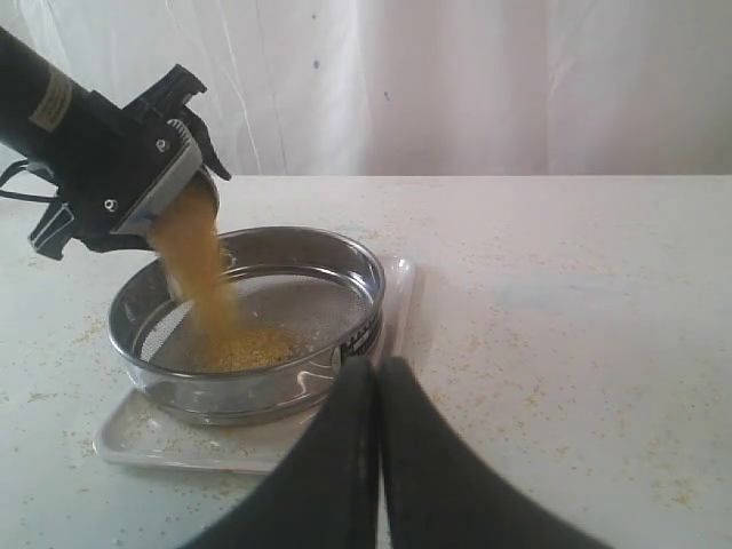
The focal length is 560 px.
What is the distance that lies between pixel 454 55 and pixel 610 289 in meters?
0.403

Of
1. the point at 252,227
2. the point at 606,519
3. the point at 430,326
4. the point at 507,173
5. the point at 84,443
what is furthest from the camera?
the point at 507,173

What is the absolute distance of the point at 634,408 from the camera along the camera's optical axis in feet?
1.157

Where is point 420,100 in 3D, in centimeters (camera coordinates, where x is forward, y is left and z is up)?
(78.2, -7.7, 20.8)

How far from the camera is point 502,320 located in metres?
0.449

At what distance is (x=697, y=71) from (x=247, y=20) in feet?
1.909

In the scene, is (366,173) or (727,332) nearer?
(727,332)

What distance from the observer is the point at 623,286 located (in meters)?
0.475

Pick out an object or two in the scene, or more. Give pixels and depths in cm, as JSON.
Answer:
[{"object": "sieve", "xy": [343, 262], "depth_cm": 50.3}, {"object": "small steel cup", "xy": [208, 189], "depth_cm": 37.4}]

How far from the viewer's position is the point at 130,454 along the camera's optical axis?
35.8cm

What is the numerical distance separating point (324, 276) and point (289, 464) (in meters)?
0.447

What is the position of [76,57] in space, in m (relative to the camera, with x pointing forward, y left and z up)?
(0.900, 0.456, 0.305)

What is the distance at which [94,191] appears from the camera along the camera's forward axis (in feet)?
1.071

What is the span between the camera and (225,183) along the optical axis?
82.7cm

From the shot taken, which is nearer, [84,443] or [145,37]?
[84,443]

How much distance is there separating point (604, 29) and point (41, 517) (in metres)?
0.723

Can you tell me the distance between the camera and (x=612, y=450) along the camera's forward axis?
0.327m

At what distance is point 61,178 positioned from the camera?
32.4 cm
